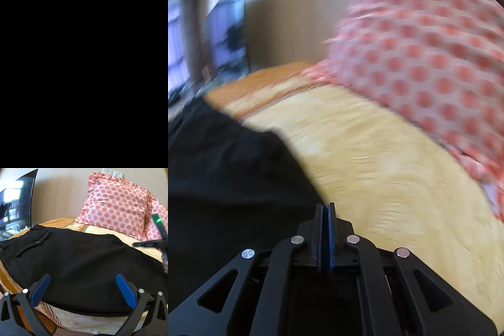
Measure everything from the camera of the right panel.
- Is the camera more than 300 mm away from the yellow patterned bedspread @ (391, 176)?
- no
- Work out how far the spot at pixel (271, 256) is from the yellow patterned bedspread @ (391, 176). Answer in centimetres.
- approx 14.3 cm
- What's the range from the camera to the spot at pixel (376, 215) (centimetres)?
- Approximately 13.8 cm.
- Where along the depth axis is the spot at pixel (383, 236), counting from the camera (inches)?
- The spot at pixel (383, 236) sits about 4.9 in away.
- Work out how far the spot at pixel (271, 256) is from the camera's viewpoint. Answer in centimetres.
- 6.1 cm or so.
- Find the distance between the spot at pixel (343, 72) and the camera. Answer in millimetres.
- 315 mm or so.
